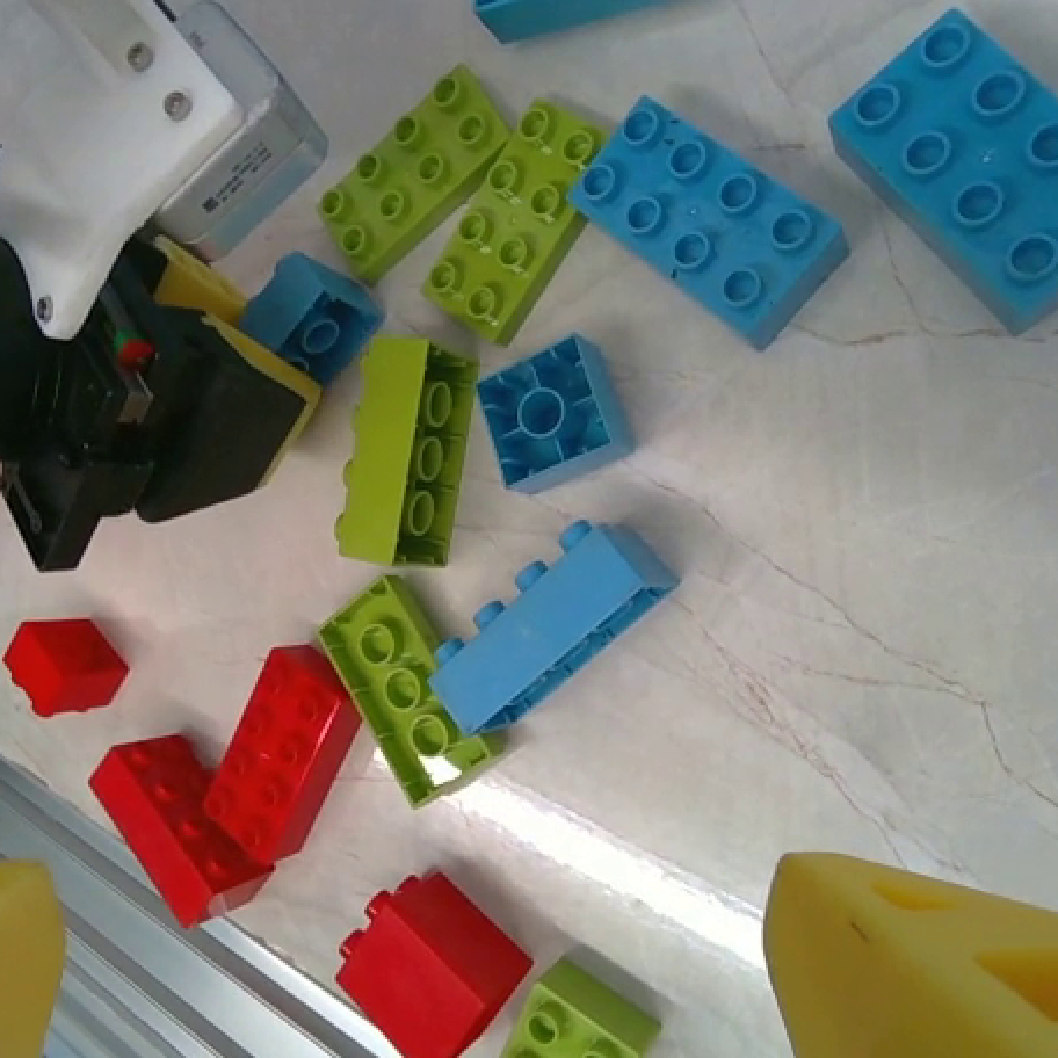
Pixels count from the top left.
If a scanner moves across this frame right to left, which of the blue brick at column 1012, row 186 or the lime green brick at column 523, row 226 gets scanned earlier? Answer: the blue brick
Suppose a hand passes sideways just in front of the lens, blocking the lime green brick at column 523, row 226 later than the blue brick at column 1012, row 186. From which side, right or left, did it enter? Answer: right
